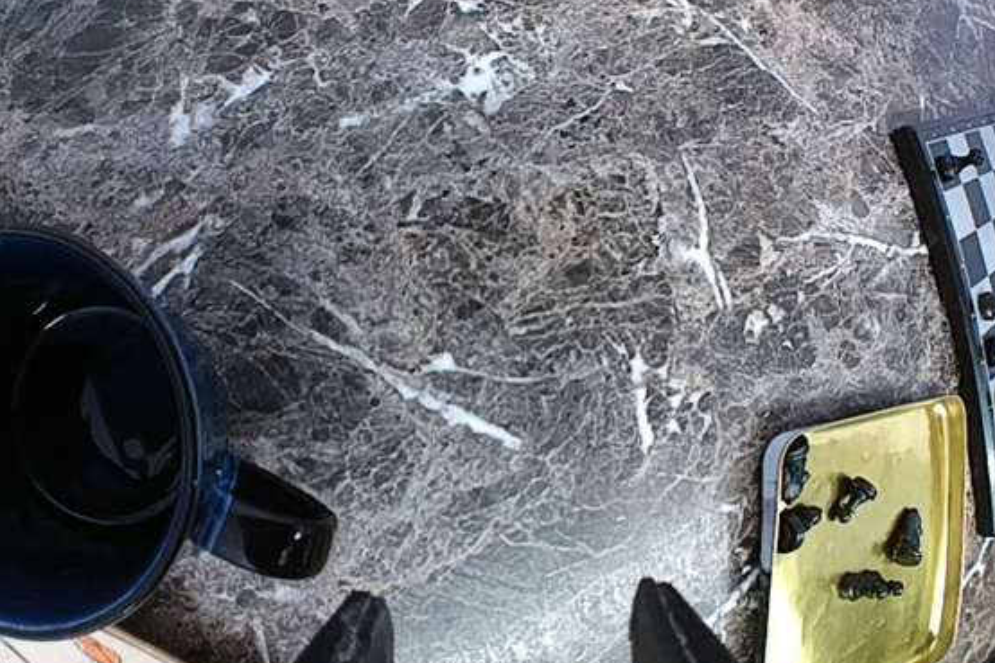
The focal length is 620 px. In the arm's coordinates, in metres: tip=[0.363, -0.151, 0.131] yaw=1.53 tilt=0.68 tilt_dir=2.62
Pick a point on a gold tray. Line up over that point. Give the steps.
Gold tray: pixel (839, 654)
Going straight down, the gripper lands at: (391, 505)
Gap right in the picture ≈ 0.231 m
Gap up in the picture ≈ -0.115 m
Picture right, in the arm's axes = (cos(yaw), sin(yaw)) = (cos(1.53), sin(1.53)) = (0.041, 0.999)
Picture up, in the arm's axes = (-sin(yaw), cos(yaw)) = (-0.999, 0.041)
Move = gap right * picture right + gap up * picture up = 0.231 * (0.041, 0.999) + (-0.115) * (-0.999, 0.041) = (0.124, 0.226) m
Target = tip + move = (0.363, -0.151) + (0.124, 0.226) = (0.487, 0.075) m
Distance to move = sqrt(0.124^2 + 0.226^2) = 0.258 m
Already lined up (within 0.02 m)? 0.258 >= 0.02, so no
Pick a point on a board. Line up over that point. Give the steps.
Board: pixel (986, 220)
Going straight down, the gripper lands at: (391, 505)
Gap right in the picture ≈ 0.386 m
Gap up in the picture ≈ 0.136 m
Picture right, in the arm's axes = (cos(yaw), sin(yaw)) = (cos(1.53), sin(1.53)) = (0.041, 0.999)
Picture up, in the arm's axes = (-sin(yaw), cos(yaw)) = (-0.999, 0.041)
Move = gap right * picture right + gap up * picture up = 0.386 * (0.041, 0.999) + 0.136 * (-0.999, 0.041) = (-0.120, 0.391) m
Target = tip + move = (0.363, -0.151) + (-0.120, 0.391) = (0.243, 0.240) m
Distance to move = sqrt((-0.120)^2 + 0.391^2) = 0.409 m
Already lined up (within 0.02 m)? 0.409 >= 0.02, so no
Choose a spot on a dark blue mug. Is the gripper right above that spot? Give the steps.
Dark blue mug: pixel (85, 459)
Going straight down, the gripper lands at: (391, 505)
Gap right in the picture ≈ -0.106 m
Gap up in the picture ≈ 0.014 m
Picture right, in the arm's axes = (cos(yaw), sin(yaw)) = (cos(1.53), sin(1.53)) = (0.041, 0.999)
Picture up, in the arm's axes = (-sin(yaw), cos(yaw)) = (-0.999, 0.041)
Move = gap right * picture right + gap up * picture up = -0.106 * (0.041, 0.999) + 0.014 * (-0.999, 0.041) = (-0.018, -0.105) m
Target = tip + move = (0.363, -0.151) + (-0.018, -0.105) = (0.345, -0.256) m
Distance to move = sqrt((-0.018)^2 + (-0.105)^2) = 0.107 m
Lined up (within 0.02 m)? 0.107 >= 0.02, so no
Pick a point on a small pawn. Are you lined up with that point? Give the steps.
Small pawn: pixel (950, 166)
Going straight down, the gripper lands at: (391, 505)
Gap right in the picture ≈ 0.333 m
Gap up in the picture ≈ 0.164 m
Picture right, in the arm's axes = (cos(yaw), sin(yaw)) = (cos(1.53), sin(1.53)) = (0.041, 0.999)
Picture up, in the arm's axes = (-sin(yaw), cos(yaw)) = (-0.999, 0.041)
Move = gap right * picture right + gap up * picture up = 0.333 * (0.041, 0.999) + 0.164 * (-0.999, 0.041) = (-0.150, 0.339) m
Target = tip + move = (0.363, -0.151) + (-0.150, 0.339) = (0.213, 0.188) m
Distance to move = sqrt((-0.150)^2 + 0.339^2) = 0.371 m
Lined up (within 0.02 m)? 0.371 >= 0.02, so no
